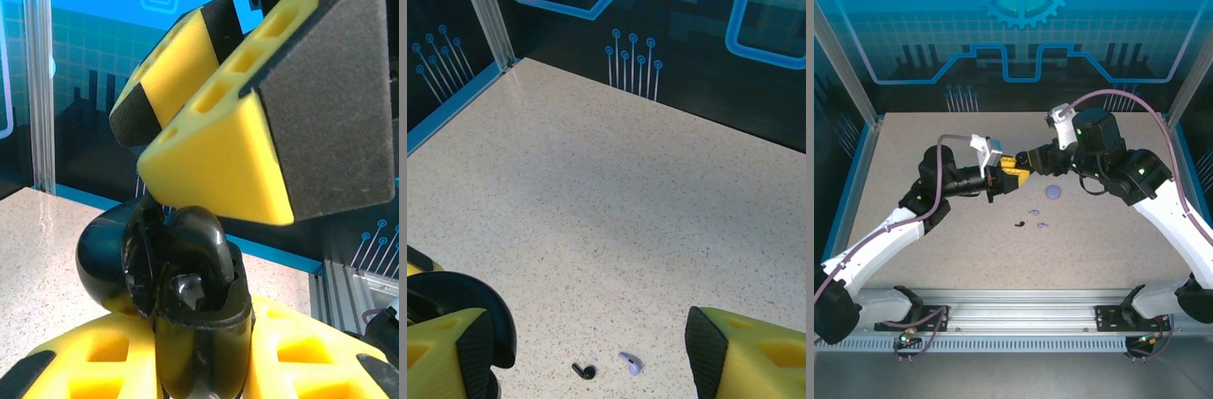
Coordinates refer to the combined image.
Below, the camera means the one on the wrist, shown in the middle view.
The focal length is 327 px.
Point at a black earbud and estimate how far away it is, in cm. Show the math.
Pixel: (583, 371)
Edges: (574, 370), (595, 373)
Apparent span = √((595 − 574)² + (373 − 370)²) = 21 px
Real span ≈ 2.8 cm
Depth = focal length × real span ÷ apparent span = 327 × 2.8 ÷ 21 = 43.6 cm
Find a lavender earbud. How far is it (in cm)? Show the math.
Pixel: (631, 361)
Edges: (627, 353), (638, 372)
Apparent span = √((638 − 627)² + (372 − 353)²) = 22 px
Real span ≈ 2.8 cm
Depth = focal length × real span ÷ apparent span = 327 × 2.8 ÷ 22 = 41.6 cm
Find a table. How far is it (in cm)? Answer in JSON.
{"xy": [608, 167], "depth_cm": 60.4}
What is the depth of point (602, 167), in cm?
60.5
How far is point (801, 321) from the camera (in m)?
0.42
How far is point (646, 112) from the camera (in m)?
0.67
